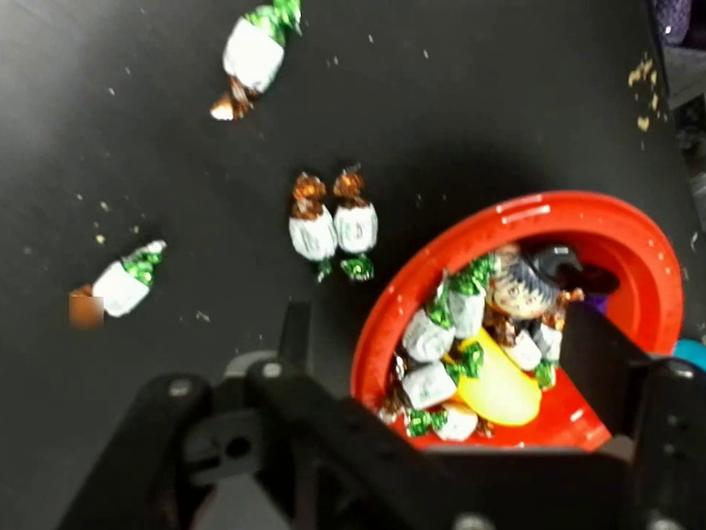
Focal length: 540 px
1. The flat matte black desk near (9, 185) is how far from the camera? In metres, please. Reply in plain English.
From where the picture was taken, the flat matte black desk near (9, 185) is about 0.225 m away.
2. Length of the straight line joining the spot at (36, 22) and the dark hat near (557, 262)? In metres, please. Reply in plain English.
Straight-line distance, the spot at (36, 22) to the dark hat near (557, 262): 0.238 m.
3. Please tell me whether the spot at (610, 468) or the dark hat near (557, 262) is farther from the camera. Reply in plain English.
Of the spot at (610, 468) and the dark hat near (557, 262), the more remote from the camera is the dark hat near (557, 262).
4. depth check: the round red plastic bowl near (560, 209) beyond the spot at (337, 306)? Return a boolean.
False
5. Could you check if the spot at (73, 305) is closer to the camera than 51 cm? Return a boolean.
True
